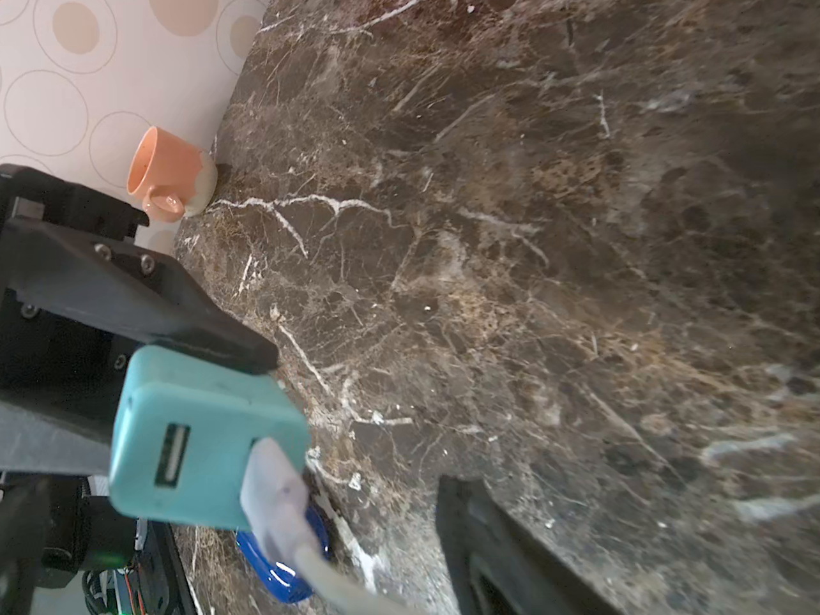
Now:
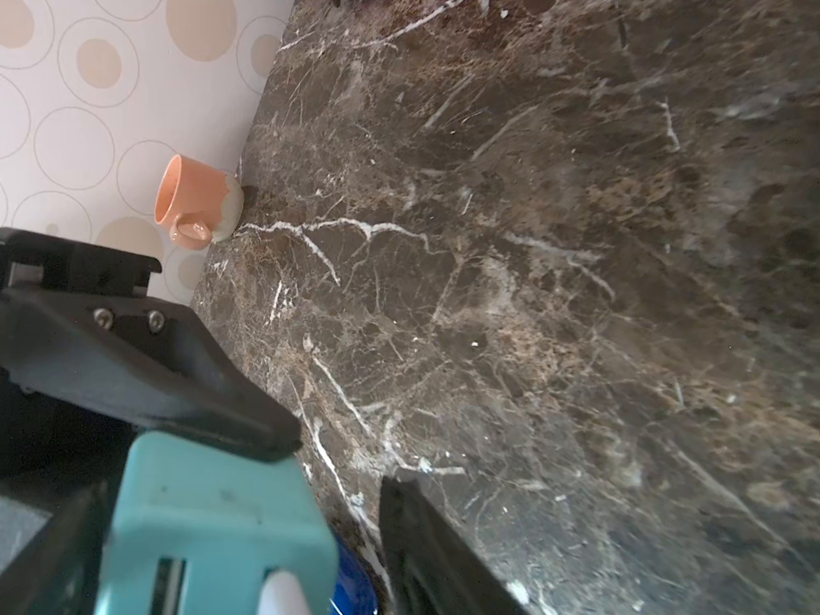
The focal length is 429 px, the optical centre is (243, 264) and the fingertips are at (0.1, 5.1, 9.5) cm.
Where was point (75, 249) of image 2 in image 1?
[75, 191]
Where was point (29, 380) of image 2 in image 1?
[35, 300]
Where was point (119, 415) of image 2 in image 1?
[119, 332]
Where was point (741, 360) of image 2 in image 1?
[644, 315]
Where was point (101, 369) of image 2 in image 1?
[104, 291]
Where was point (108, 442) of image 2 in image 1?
[93, 374]
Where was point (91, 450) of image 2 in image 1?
[79, 379]
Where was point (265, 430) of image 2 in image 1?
[249, 347]
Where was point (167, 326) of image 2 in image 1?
[157, 269]
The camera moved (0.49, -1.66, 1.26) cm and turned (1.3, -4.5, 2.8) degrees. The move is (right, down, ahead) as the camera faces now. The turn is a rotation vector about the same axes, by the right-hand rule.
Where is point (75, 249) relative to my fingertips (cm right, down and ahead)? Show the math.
In image 1: (75, 191)
Lens distortion: small, but non-square pixels can throw off triangulation
Depth by eye ≈ 14.7 cm
Right of the camera = (x - centre x) · depth / focal length = (75 - 243) · 14.7 / 429 = -5.8 cm
Down from the camera = (y - centre y) · depth / focal length = (249 - 264) · 14.7 / 429 = -0.5 cm
From the fingertips = (right, down, depth) - fingertips = (-5.8, -0.5, 14.7) - (0.1, 5.1, 9.5) = (-5.9, -5.6, 5.2) cm
Between the fingers? no
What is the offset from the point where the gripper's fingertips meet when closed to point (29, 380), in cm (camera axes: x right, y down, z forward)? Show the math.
In image 1: (35, 300)
Lens distortion: small
Without the rotation = (35, 300) rotated by (-1.3, 4.5, -2.8) degrees = (77, 317)
Disparity in y = 317 - 380 = -63 px
Pixels from centre = 317 - 264 = 53 px
Depth = (focal length · move down - pixels from centre · move ahead) / disparity = (429 · (-1.66) - 53 · 1.26) / (-63) = (-712.14 - 66.78) / (-63) = -778.92 / (-63) = 12.4 cm
Right of the camera ≈ -6.2 cm
Down from the camera ≈ 3.2 cm
From the fingertips = (right, down, depth) - fingertips = (-6.2, 3.2, 12.4) - (0.1, 5.1, 9.5) = (-6.3, -1.9, 2.9) cm
Between the fingers? no
